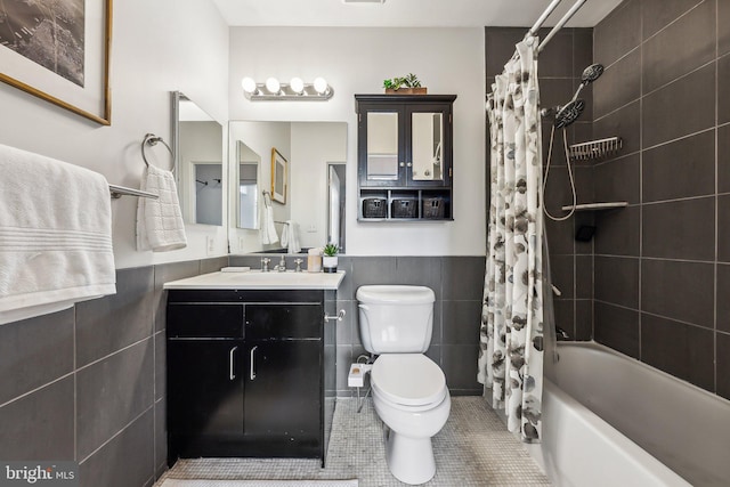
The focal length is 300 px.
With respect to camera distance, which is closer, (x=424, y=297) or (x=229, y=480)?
(x=229, y=480)

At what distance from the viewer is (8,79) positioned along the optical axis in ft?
2.58

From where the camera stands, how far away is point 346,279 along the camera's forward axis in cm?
209

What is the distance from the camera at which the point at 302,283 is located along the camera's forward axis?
146cm

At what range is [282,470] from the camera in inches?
57.1

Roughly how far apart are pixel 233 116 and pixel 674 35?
2.56 metres

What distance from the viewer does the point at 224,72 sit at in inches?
80.0

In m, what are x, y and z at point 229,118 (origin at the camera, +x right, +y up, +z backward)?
(-0.96, 0.89, -2.11)

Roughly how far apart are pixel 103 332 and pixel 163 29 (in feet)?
4.57

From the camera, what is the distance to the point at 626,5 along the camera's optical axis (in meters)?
1.80

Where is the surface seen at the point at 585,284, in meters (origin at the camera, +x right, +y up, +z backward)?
(1.53, -0.29, -2.07)

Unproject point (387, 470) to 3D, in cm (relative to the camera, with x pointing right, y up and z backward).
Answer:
(11, -112, -147)

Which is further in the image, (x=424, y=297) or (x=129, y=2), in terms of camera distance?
(x=424, y=297)

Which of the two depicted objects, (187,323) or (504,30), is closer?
(187,323)

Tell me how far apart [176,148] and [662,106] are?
2.53m

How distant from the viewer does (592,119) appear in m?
2.04

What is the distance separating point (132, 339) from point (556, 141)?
2.66 meters

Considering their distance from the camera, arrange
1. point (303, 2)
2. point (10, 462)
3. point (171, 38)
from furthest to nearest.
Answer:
point (303, 2), point (171, 38), point (10, 462)

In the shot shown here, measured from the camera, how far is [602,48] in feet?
6.51

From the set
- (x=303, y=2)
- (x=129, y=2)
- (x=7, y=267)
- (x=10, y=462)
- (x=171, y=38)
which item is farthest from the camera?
(x=303, y=2)

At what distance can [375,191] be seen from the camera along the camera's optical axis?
2057mm

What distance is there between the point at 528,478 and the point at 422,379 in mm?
678

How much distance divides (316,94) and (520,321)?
6.18ft
